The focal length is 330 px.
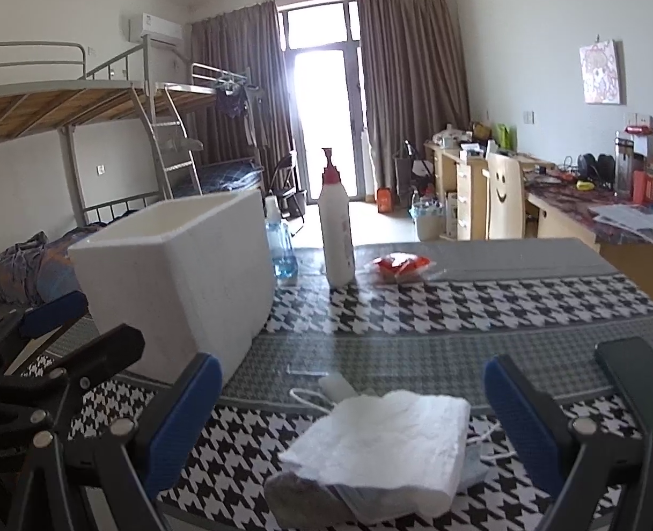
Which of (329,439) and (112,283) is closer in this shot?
(329,439)

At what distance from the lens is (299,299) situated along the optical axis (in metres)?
0.458

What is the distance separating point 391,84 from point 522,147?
74.59 inches

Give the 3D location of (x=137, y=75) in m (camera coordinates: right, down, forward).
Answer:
(-2.026, -1.957, 2.594)

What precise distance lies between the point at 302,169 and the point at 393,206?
1234mm

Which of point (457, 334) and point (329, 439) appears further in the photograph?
point (457, 334)

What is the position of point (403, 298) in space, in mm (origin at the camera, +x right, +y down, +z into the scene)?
(101, 43, 424)

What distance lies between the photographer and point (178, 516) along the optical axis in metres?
0.170

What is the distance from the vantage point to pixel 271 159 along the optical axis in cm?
378.6

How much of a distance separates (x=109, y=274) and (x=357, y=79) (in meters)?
3.919

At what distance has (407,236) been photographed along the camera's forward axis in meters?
2.772

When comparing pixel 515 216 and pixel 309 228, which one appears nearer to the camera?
pixel 515 216

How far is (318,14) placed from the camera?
3.181 m

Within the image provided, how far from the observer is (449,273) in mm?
467

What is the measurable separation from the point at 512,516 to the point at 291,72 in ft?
13.910

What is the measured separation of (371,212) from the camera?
353.9 centimetres

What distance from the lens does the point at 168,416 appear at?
2.94 inches
